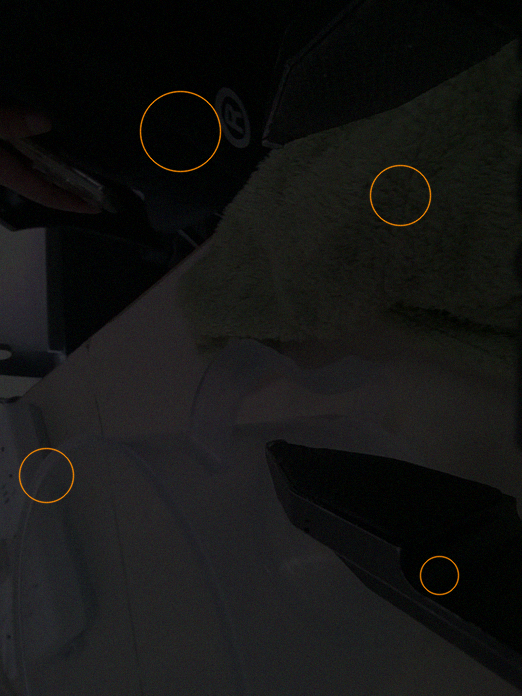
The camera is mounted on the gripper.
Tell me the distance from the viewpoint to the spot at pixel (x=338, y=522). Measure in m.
about 0.065 m
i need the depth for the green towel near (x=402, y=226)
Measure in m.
about 0.121 m
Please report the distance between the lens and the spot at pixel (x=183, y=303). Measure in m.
about 0.189 m
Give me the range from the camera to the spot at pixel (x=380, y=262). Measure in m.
about 0.127 m
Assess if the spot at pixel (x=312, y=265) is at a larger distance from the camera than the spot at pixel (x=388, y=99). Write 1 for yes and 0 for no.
1
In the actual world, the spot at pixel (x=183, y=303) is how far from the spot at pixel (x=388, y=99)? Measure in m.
about 0.125 m
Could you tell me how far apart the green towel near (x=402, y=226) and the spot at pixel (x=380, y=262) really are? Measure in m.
about 0.012 m
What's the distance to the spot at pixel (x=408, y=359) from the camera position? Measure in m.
about 0.165 m
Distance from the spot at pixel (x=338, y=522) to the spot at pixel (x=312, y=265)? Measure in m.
about 0.094 m
